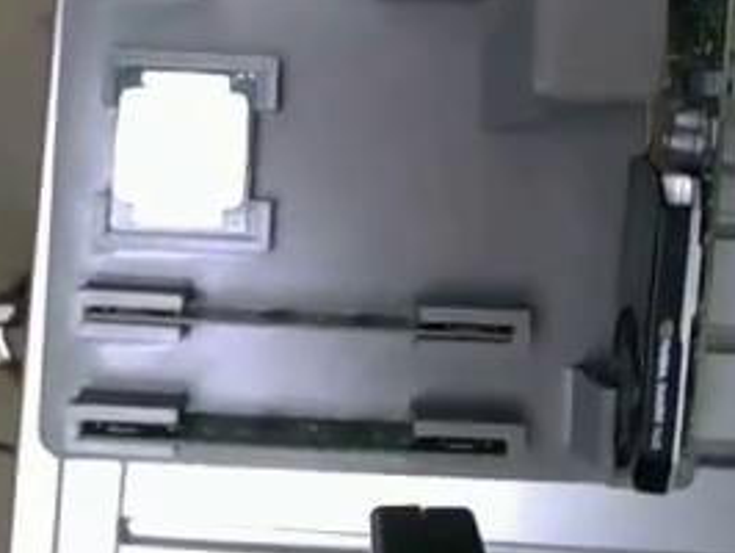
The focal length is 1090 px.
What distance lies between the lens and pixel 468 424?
35.4cm

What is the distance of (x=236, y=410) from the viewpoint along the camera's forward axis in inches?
14.58

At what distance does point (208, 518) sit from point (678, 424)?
16.5 centimetres

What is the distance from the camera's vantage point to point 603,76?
231 mm

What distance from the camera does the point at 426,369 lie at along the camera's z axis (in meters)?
0.37

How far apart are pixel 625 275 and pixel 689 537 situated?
4.32 inches

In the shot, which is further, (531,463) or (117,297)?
(531,463)

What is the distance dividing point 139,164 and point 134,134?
10 mm

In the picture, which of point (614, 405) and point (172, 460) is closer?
point (614, 405)

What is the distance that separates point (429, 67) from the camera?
0.36 metres

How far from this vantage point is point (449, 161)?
14.45 inches

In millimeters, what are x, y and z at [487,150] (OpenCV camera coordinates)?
(41, -43, 367)

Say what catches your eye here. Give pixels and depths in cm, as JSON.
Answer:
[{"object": "ram", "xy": [299, 427], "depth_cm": 36.8}, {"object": "grey tray", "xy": [368, 205], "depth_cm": 36.7}, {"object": "thin pale strip", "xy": [299, 316], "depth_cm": 36.7}, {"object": "upright green expansion card", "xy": [672, 178], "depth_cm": 29.9}, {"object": "square processor chip", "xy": [189, 147], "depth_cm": 35.0}]

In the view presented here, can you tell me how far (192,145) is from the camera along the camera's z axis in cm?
35.0

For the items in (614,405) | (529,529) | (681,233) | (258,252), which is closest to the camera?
(681,233)

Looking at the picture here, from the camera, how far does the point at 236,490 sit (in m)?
0.38

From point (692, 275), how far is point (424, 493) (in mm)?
133

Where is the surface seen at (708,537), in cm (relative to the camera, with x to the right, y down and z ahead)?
(11.7, 8.8, 38.9)
